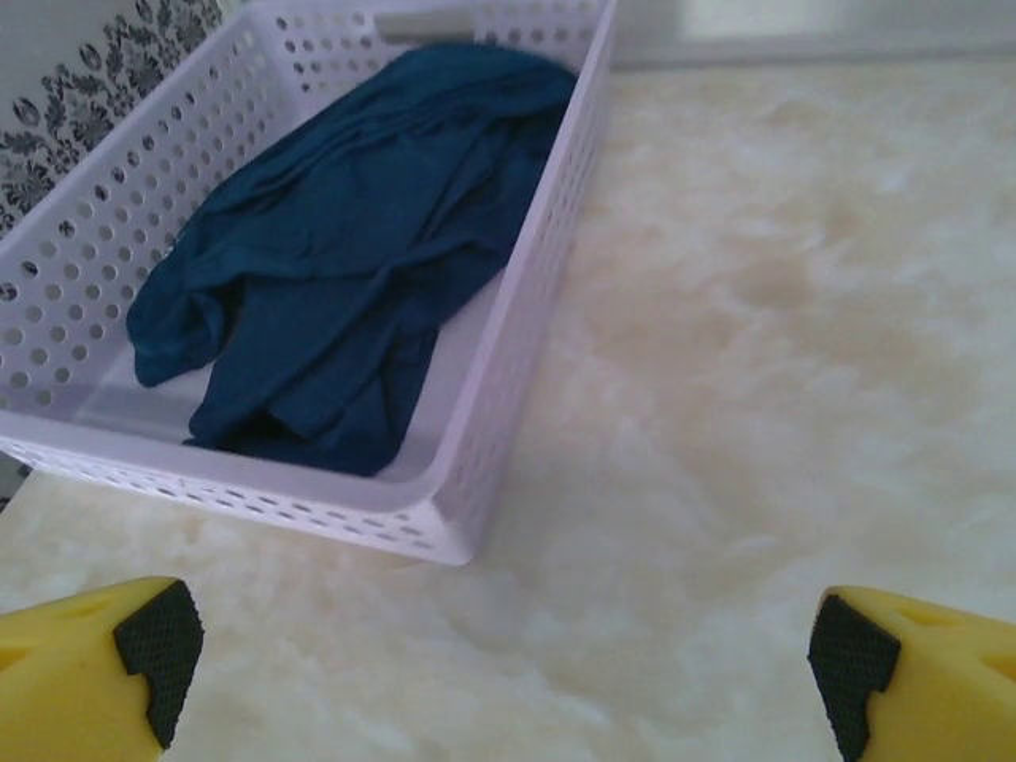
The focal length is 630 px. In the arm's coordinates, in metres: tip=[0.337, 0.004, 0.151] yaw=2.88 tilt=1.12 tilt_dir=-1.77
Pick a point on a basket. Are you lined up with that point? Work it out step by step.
Basket: pixel (508, 318)
Where the gripper would land if it went straight down: (558, 750)
Gap right in the image: about -0.006 m
Gap up in the image: about 0.123 m
Image right, in the arm's axes = (cos(yaw), sin(yaw)) = (cos(2.88), sin(2.88)) = (-0.966, 0.259)
Image up, in the arm's axes = (-sin(yaw), cos(yaw)) = (-0.259, -0.966)
Move = gap right * image right + gap up * image up = -0.006 * (-0.966, 0.259) + 0.123 * (-0.259, -0.966) = (-0.026, -0.120) m
Target = tip + move = (0.337, 0.004) + (-0.026, -0.120) = (0.311, -0.116) m
Distance to move = sqrt((-0.026)^2 + (-0.120)^2) = 0.123 m
Lined up (within 0.02 m)? 0.123 >= 0.02, so no
